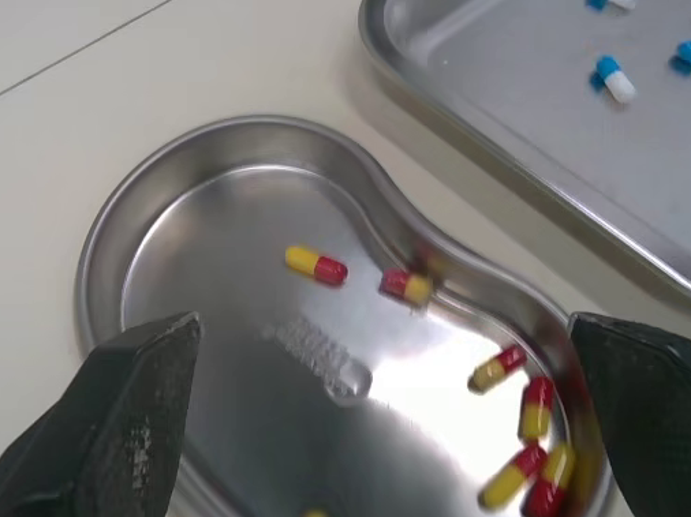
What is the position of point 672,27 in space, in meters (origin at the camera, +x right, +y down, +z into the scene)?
(0.149, -0.105, 0.247)

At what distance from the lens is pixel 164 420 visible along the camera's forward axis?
0.080 metres

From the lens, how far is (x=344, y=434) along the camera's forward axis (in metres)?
0.165

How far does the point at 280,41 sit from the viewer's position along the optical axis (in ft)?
0.828

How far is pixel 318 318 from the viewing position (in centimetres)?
18.4

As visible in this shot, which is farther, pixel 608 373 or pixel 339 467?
pixel 339 467

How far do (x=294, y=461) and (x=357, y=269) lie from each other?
0.068m

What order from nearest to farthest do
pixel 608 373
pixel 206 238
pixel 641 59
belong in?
pixel 608 373 < pixel 206 238 < pixel 641 59

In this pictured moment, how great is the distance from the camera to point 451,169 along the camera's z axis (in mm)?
212

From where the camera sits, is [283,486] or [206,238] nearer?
[283,486]

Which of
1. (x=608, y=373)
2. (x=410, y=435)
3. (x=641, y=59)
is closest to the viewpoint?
(x=608, y=373)

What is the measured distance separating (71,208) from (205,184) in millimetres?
56

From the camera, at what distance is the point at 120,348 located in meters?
0.076

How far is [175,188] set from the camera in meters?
0.201

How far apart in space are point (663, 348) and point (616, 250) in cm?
12.9

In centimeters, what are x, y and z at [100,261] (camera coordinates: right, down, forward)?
(-8.0, 0.1, 17.5)

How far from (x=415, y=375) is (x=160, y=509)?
0.353 feet

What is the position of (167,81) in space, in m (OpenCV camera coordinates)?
(-0.080, -0.080, 0.245)

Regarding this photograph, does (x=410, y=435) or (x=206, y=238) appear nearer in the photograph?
(x=410, y=435)

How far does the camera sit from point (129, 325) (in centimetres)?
17.9

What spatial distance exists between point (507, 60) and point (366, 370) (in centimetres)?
15.4

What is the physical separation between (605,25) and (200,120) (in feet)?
0.619

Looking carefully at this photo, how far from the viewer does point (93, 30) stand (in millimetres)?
266
